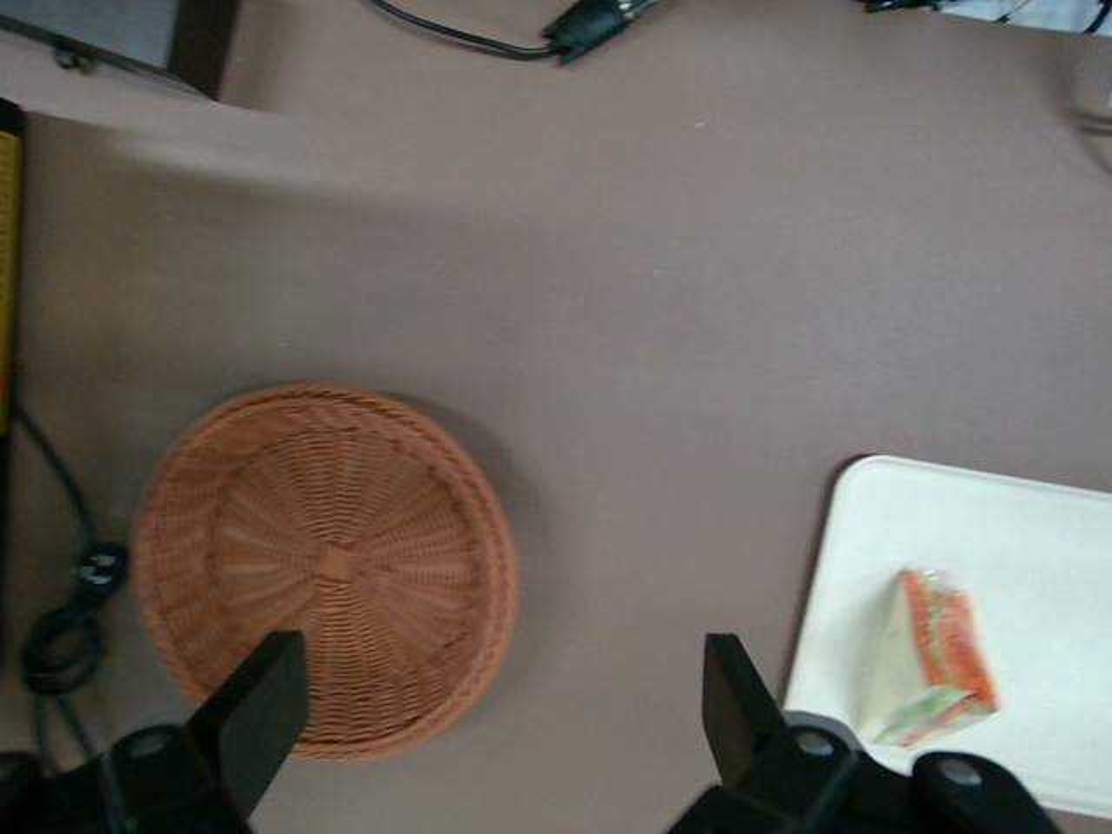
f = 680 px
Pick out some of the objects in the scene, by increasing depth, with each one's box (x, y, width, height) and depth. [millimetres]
wrapped sandwich: [858, 570, 141, 177]; 454 mm
round wicker basket: [132, 384, 386, 375]; 530 mm
white tray: [785, 457, 327, 361]; 535 mm
black cable connector: [12, 401, 117, 372]; 569 mm

